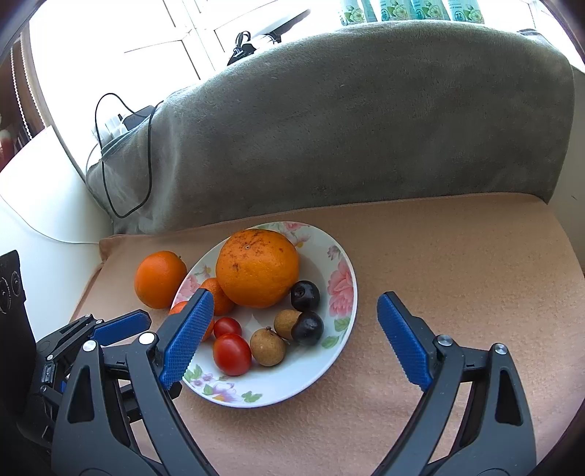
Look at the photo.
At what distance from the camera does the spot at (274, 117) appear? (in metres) Its depth is about 0.180 m.
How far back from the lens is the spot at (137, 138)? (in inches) Close to 9.2 in.
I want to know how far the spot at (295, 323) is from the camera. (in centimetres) 14.7 cm from the camera.
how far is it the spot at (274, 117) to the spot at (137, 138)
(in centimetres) It comes to 20.6 cm.
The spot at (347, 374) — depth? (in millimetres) Roughly 133 mm.
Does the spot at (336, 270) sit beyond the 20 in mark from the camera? no
